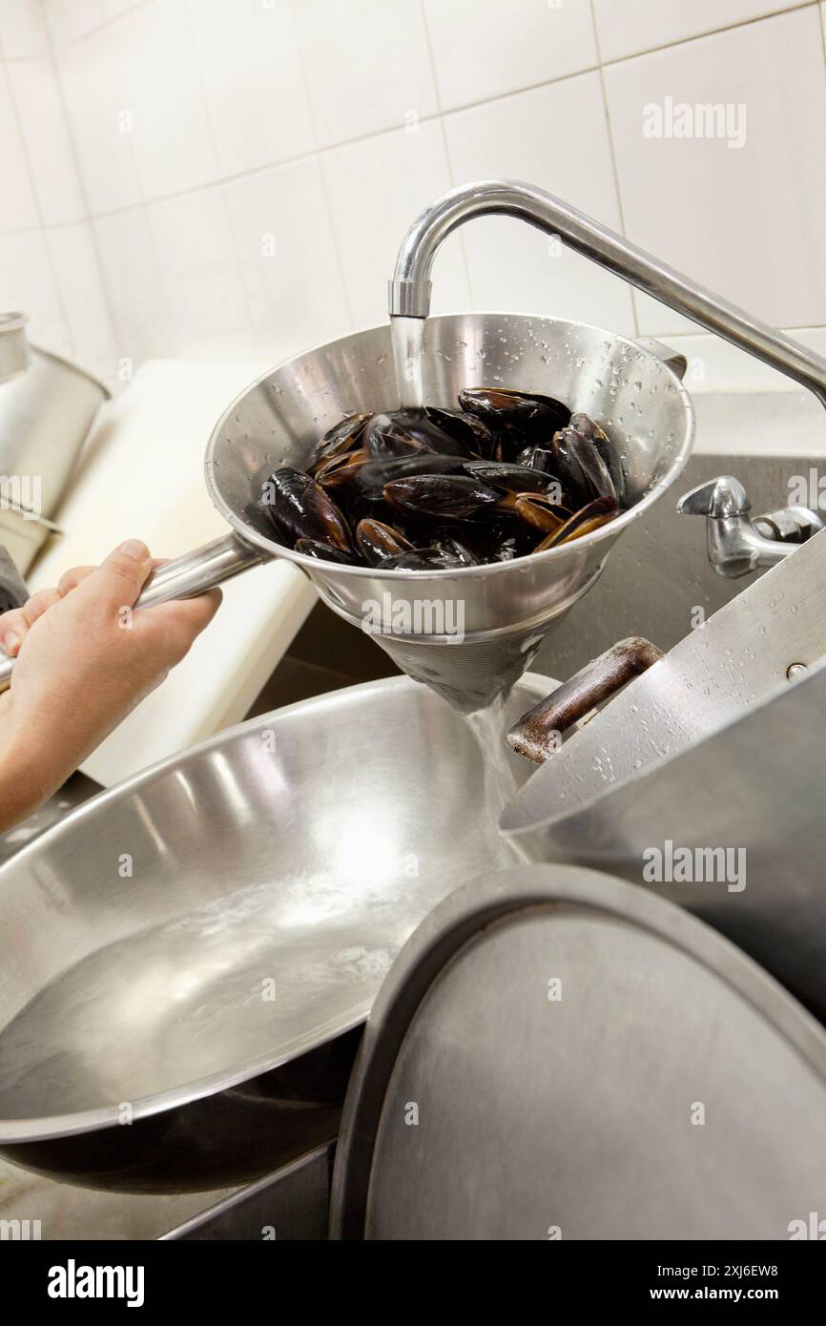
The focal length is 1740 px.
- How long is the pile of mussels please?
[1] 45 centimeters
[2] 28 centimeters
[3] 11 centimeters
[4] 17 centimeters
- [4] 17 centimeters
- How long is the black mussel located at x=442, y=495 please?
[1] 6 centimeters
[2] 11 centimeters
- [1] 6 centimeters
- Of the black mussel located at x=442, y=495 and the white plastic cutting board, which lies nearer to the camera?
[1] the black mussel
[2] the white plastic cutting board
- [1] the black mussel
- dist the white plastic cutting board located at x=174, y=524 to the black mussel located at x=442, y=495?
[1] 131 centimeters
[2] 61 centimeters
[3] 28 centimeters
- [2] 61 centimeters
